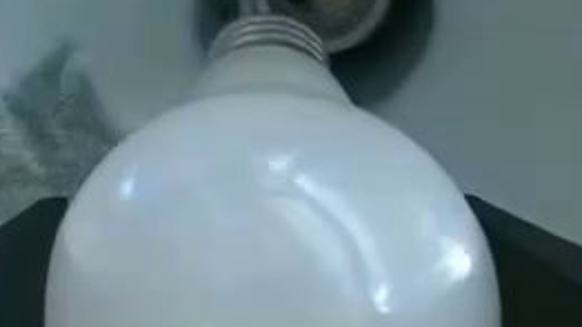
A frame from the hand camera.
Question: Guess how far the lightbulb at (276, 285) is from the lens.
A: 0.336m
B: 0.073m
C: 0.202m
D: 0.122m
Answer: B: 0.073m

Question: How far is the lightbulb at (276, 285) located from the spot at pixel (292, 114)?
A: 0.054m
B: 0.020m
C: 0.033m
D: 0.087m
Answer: B: 0.020m

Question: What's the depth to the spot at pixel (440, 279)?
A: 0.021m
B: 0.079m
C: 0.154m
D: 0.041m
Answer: B: 0.079m

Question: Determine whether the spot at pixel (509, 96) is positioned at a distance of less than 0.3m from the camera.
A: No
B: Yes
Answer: B: Yes

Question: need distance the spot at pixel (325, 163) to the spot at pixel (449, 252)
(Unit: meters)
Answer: 0.016m

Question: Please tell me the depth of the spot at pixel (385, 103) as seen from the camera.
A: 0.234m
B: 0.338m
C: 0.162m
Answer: C: 0.162m

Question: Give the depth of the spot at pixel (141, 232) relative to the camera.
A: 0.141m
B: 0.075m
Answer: B: 0.075m

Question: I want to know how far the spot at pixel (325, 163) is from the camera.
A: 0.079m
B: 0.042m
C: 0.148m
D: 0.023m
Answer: A: 0.079m

